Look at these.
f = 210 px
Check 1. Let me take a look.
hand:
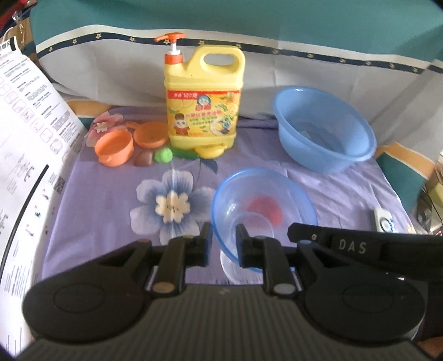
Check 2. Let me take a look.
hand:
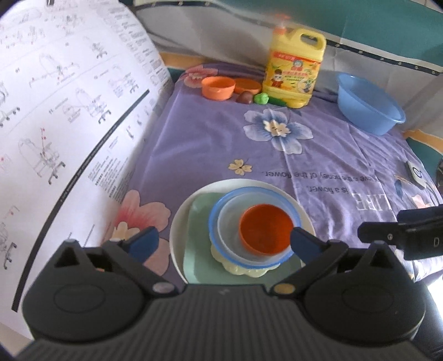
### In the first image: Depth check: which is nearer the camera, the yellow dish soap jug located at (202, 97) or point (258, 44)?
The yellow dish soap jug located at (202, 97) is closer.

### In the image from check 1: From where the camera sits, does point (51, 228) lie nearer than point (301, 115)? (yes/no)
yes

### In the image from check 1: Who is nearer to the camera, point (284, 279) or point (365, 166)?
The nearer one is point (284, 279).

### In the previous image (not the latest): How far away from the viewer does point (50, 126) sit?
39 centimetres or so.

